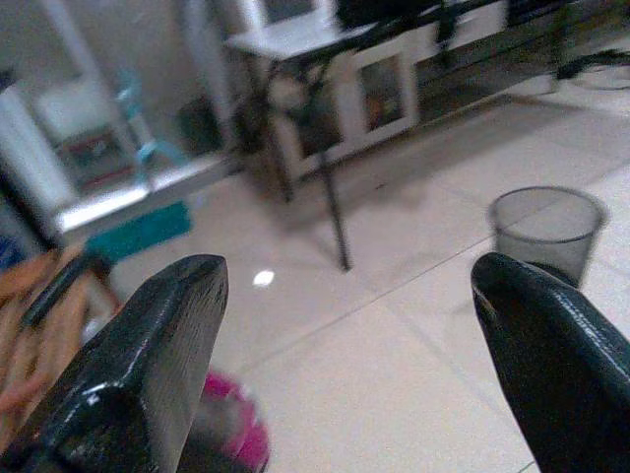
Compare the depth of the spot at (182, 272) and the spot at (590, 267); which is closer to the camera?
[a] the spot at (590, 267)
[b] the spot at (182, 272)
b
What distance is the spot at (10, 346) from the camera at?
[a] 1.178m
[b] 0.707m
b
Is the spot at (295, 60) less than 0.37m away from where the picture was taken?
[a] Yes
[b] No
b
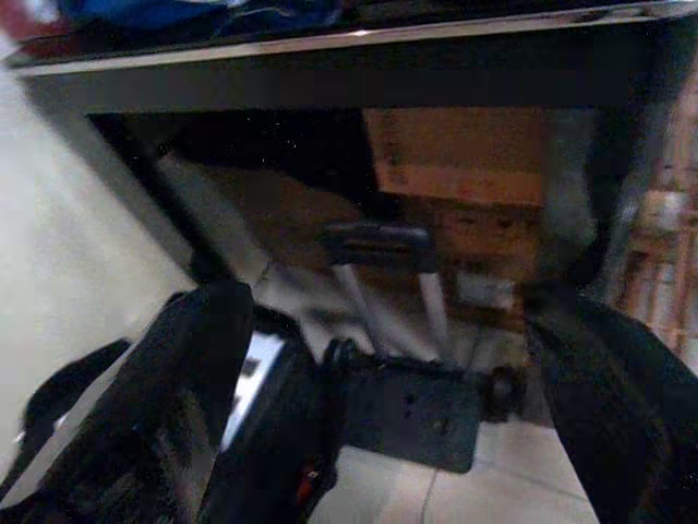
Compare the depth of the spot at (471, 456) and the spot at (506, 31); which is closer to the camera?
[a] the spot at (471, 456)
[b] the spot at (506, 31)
b
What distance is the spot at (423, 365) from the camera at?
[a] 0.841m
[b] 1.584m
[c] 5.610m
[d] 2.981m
a
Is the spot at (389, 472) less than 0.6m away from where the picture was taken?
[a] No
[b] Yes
a
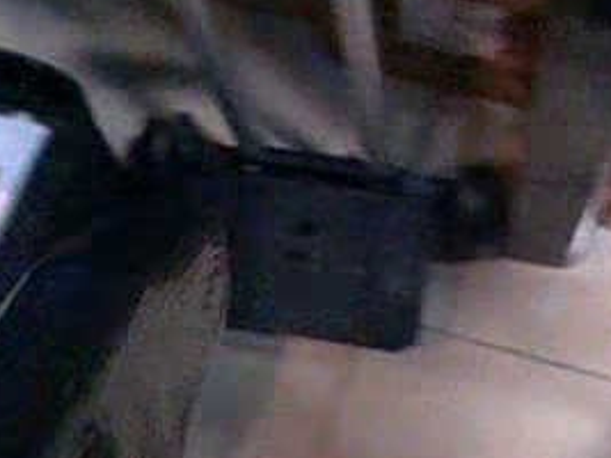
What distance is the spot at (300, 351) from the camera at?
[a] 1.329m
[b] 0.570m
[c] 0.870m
c
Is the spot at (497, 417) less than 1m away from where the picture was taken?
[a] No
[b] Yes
b
